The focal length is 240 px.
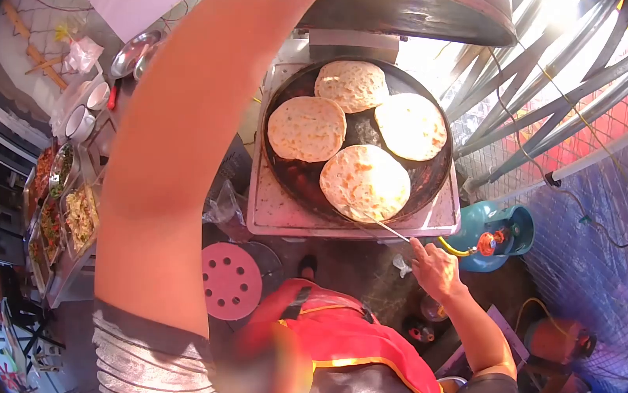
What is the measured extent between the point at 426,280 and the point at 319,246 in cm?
91.0

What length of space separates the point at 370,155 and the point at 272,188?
11.50 inches

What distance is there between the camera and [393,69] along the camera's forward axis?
726 mm

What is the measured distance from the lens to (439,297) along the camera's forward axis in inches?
14.44

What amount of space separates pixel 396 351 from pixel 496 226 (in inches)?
33.32

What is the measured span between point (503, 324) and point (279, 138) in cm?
127.6

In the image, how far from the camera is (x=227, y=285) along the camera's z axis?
2.763 feet

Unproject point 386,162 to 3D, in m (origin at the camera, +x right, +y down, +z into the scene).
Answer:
(0.204, -0.096, 0.648)

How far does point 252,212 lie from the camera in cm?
66.4

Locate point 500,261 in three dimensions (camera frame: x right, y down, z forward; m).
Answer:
(0.852, 0.304, 0.826)

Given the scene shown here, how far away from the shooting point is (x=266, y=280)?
1238 mm

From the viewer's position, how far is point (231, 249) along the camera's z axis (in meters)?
0.878

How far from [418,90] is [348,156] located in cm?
35.5

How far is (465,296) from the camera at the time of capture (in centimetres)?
34.3

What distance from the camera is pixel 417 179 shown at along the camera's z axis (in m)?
0.636

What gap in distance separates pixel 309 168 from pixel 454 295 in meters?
0.482

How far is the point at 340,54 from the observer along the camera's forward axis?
0.749 metres

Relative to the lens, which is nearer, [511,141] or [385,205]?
[385,205]

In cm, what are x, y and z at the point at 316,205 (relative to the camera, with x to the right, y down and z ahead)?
(0.5, 2.2, 61.6)
